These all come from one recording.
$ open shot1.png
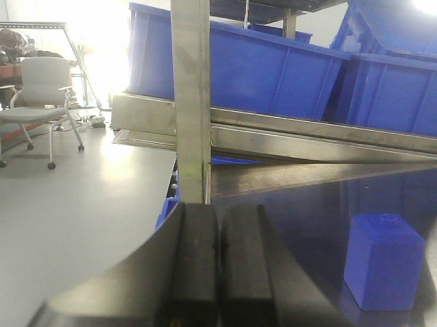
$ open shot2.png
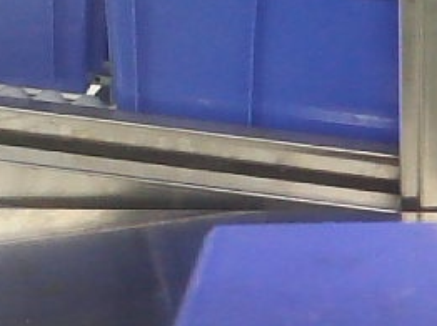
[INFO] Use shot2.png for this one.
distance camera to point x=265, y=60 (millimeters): 691
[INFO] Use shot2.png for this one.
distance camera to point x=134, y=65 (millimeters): 717
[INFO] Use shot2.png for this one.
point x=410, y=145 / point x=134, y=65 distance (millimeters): 246
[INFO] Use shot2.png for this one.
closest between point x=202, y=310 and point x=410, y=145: point x=202, y=310
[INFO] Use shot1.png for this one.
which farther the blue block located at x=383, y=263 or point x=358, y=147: point x=358, y=147
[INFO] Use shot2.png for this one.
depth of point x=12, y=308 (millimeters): 585
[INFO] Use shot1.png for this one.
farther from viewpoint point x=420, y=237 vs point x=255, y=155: point x=255, y=155
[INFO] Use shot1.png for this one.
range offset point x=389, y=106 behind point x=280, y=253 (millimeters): 610
